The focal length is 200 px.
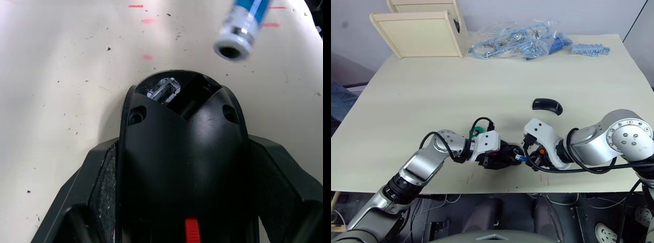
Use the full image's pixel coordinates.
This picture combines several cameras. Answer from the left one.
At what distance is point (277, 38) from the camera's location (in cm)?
13.9

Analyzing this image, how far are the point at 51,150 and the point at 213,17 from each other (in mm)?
141

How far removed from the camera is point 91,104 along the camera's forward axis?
0.382 ft

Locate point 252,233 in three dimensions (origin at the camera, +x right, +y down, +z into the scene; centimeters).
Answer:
(3.4, 4.1, 7.2)

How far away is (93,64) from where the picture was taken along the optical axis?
12.9cm

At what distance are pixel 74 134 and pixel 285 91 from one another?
0.417 feet

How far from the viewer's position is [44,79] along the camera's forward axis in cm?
12.4

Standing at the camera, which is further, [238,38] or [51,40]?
[51,40]

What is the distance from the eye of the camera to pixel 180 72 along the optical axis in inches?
3.98

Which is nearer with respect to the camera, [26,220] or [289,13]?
[26,220]

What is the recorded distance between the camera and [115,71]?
12.7 centimetres

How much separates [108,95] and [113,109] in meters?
0.011

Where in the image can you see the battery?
(243, 23)

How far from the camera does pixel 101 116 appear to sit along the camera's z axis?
0.371 feet

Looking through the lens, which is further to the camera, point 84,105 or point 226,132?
point 84,105

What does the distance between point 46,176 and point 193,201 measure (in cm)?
7.4

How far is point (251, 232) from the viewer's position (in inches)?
2.84

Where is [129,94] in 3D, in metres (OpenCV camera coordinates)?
(-0.015, -0.013, 0.098)
